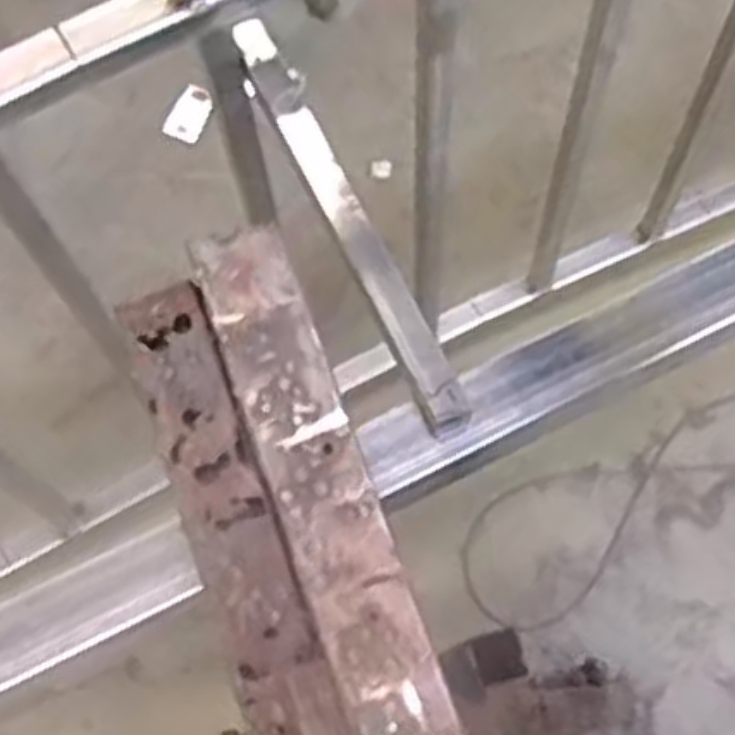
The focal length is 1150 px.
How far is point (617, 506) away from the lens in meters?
1.282

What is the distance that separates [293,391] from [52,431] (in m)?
0.786

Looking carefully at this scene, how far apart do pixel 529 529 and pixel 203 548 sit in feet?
2.585

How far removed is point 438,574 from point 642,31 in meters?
0.679

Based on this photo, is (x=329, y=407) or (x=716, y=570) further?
(x=716, y=570)

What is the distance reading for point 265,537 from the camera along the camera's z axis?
1.693 feet

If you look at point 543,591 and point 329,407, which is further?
point 543,591

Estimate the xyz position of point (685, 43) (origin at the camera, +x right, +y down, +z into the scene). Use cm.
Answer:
(37.5, -38.1, 136.3)

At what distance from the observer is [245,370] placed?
530 millimetres

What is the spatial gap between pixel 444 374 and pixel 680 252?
78.0 cm

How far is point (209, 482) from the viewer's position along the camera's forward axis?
20.87 inches

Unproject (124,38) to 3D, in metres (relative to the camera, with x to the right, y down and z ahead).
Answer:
(-0.121, -0.164, 0.588)

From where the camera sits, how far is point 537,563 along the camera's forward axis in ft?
4.102

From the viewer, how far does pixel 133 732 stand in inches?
47.72

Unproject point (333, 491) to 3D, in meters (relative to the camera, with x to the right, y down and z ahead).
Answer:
(-0.015, 0.055, 0.509)

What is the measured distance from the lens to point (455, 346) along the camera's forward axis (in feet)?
4.255

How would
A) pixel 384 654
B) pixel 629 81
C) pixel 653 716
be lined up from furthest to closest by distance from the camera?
pixel 629 81 > pixel 653 716 > pixel 384 654

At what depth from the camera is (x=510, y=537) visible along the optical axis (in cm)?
125.7

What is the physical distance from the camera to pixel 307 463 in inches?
20.17

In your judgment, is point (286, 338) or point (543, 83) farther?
point (543, 83)

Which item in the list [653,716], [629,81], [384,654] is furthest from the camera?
[629,81]

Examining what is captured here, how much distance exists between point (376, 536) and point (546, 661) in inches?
29.58

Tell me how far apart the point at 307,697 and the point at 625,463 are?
0.875 metres
